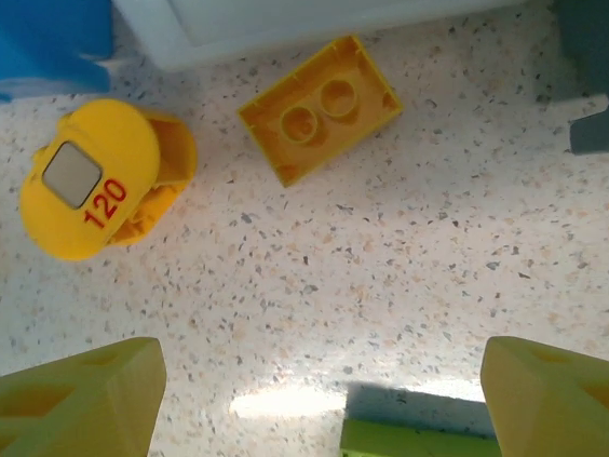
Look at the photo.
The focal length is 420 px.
Right or left? Which way must the blue bin @ (23, 14) be moved for it to appear horizontally centred in the photo? Return JSON.
Answer: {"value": "right"}
Toward which side of the frame must the blue bin @ (23, 14) be moved to get to the yellow brick @ (320, 109)? Say left or right. Return JSON.
Answer: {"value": "right"}
Relative to where the blue bin @ (23, 14) is in the frame, is the yellow brick @ (320, 109) up or down? Return JSON.
Answer: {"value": "down"}
